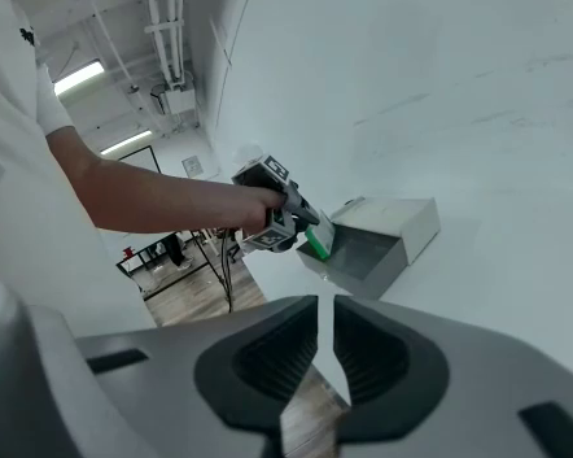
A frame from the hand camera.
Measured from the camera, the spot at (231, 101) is 6.2 ft away.
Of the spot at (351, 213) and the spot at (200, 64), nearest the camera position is the spot at (351, 213).
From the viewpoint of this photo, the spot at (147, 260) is 13.4 ft away.
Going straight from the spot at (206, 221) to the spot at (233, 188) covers 0.2 ft.
